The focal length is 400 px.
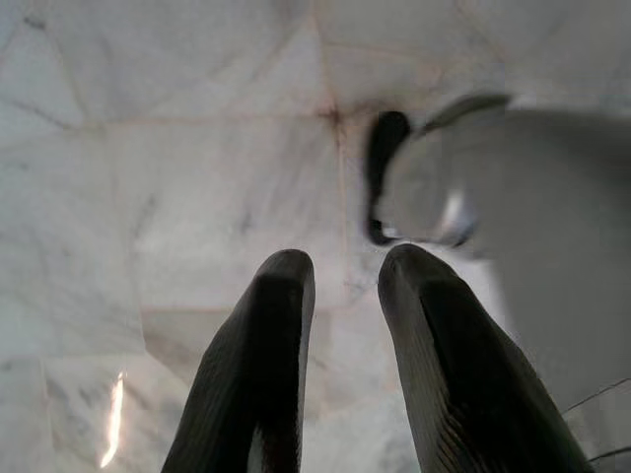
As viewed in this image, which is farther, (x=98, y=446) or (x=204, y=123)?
(x=98, y=446)

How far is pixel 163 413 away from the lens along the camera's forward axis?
771mm

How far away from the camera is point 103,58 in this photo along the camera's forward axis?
596 millimetres

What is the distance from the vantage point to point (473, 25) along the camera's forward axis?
0.55 metres

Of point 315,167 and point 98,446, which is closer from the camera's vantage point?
point 315,167

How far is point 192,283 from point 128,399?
292 millimetres

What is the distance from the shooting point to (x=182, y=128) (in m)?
0.62

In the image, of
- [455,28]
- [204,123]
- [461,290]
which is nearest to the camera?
[461,290]

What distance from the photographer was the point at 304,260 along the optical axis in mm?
94

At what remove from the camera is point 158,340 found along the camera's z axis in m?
0.72

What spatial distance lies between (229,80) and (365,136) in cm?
21.8

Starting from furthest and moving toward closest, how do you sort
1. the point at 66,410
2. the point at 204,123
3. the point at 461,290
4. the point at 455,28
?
the point at 66,410 → the point at 204,123 → the point at 455,28 → the point at 461,290

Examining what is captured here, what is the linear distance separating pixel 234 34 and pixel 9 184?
454 millimetres

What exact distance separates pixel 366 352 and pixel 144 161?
0.48 metres

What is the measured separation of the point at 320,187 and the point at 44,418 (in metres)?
0.74

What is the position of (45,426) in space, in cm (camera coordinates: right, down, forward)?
(-55.9, 39.0, 81.6)

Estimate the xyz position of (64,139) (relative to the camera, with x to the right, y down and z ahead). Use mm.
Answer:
(-406, -154, 636)

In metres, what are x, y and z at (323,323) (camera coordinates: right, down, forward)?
(0.009, 0.150, 0.684)

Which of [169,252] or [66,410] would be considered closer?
[169,252]

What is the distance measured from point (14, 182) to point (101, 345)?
31.9 centimetres

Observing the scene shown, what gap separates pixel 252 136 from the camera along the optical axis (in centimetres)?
61.2

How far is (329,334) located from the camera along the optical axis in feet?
2.25

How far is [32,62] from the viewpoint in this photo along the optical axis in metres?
0.61
